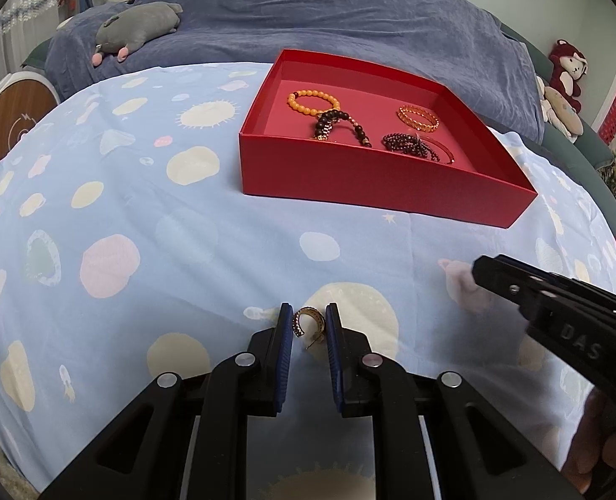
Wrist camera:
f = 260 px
| point (440,222) camera range | 18.2 centimetres |
| nearer the camera, point (364,314) or point (279,378) | point (279,378) |
| est. distance point (279,378) to point (334,62) | 35.7 centimetres |
